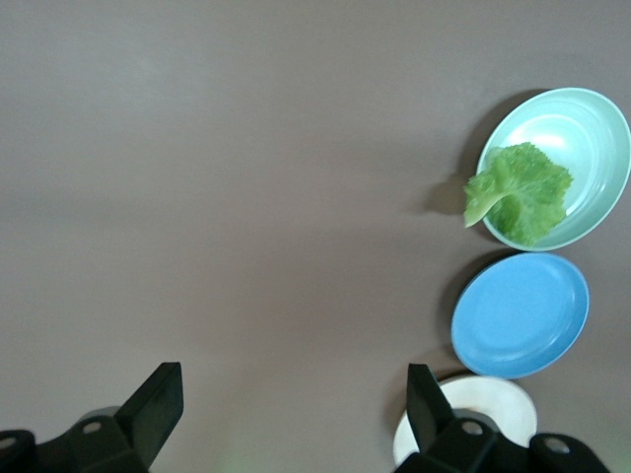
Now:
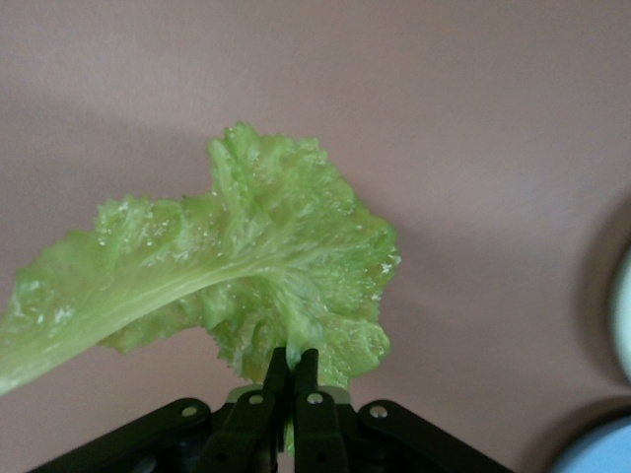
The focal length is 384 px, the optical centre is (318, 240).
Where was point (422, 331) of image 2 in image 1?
[363, 229]
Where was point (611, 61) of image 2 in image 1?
[446, 43]
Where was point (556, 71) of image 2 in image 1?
[412, 56]
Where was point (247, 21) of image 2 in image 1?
[222, 68]
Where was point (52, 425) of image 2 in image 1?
[164, 317]
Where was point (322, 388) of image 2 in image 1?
on the gripper
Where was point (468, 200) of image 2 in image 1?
[374, 145]
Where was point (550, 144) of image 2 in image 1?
[418, 101]
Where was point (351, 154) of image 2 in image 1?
[298, 132]
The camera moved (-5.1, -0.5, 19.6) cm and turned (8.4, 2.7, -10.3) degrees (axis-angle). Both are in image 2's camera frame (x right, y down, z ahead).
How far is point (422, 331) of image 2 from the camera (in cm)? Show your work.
Same point in image 1: (363, 229)
Lens distortion: small
Corrected for the turn = (363, 229) rotated by (-8.4, -2.7, 10.3) degrees = (341, 292)
Shift in x = 341 - 422 = -81 px
Pixels from centre = 341 - 318 = 23 px
Depth = (focal length × move right - pixels from centre × move ahead) / shift = (384 × (-5.1) - 23 × 19.6) / (-81) = (-1958.4 - 450.8) / (-81) = -2409.2 / (-81) = 29.7 cm
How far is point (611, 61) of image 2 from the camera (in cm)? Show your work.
Same point in image 1: (446, 43)
Lens distortion: small
Corrected for the turn = (446, 43) rotated by (-8.4, -2.7, 10.3) degrees = (446, 134)
Shift in x = 446 - 611 = -165 px
Pixels from centre = 446 - 318 = 128 px
Depth = (focal length × move right - pixels from centre × move ahead) / shift = (384 × (-5.1) - 128 × 19.6) / (-165) = (-1958.4 - 2508.8) / (-165) = -4467.2 / (-165) = 27.1 cm
